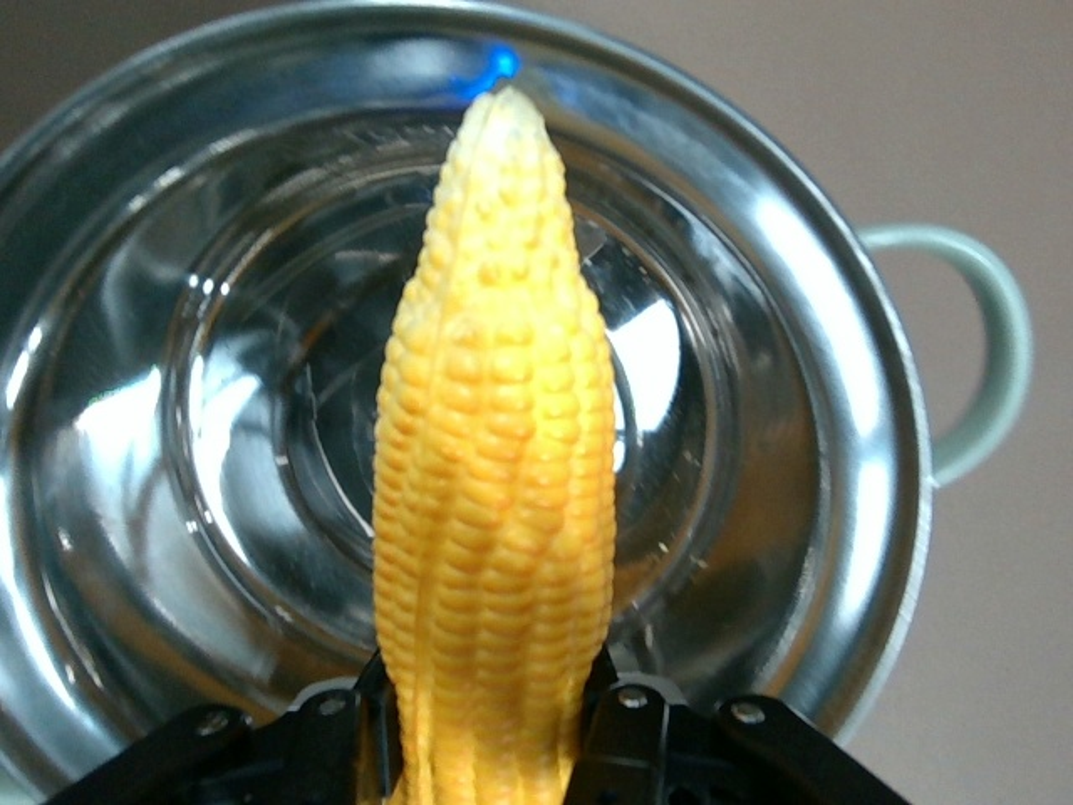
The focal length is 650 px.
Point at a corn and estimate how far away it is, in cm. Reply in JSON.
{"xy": [493, 502], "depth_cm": 10.2}
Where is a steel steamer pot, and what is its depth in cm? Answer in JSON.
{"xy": [213, 217], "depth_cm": 15.4}
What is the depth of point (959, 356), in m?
0.28
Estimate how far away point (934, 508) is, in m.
0.31
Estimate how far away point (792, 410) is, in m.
0.18
